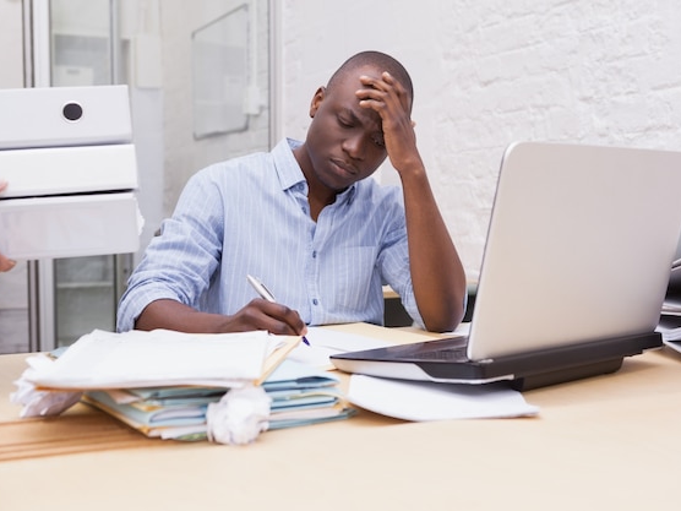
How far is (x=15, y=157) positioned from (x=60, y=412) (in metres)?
0.27

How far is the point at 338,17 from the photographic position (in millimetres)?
2807

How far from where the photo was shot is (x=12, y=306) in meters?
2.73

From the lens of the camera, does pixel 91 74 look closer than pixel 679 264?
No

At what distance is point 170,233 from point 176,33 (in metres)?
1.73

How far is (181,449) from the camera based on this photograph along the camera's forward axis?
683mm

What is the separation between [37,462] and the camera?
65cm

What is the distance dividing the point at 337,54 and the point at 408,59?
0.46 metres

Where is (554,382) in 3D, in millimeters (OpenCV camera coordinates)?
(251, 150, 950)

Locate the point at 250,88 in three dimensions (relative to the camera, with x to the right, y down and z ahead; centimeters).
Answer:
(-35, -64, 314)

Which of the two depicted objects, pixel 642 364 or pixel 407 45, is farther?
pixel 407 45

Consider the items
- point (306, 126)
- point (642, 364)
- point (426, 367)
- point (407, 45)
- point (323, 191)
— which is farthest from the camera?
point (306, 126)

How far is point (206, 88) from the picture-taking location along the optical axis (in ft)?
9.85

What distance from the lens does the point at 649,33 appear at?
5.35 ft

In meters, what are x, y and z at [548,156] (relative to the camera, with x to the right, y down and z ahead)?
(0.21, -0.10, 0.81)

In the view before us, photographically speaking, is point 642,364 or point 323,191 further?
point 323,191

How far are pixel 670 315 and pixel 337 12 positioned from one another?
1929 millimetres

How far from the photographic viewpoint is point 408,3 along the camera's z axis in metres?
2.43

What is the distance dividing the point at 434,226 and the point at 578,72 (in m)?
0.66

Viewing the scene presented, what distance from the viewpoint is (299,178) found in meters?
1.49

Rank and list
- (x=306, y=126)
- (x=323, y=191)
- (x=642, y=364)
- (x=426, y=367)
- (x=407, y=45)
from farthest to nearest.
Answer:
(x=306, y=126), (x=407, y=45), (x=323, y=191), (x=642, y=364), (x=426, y=367)

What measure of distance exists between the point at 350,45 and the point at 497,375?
2.10m

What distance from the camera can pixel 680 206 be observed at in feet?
3.39
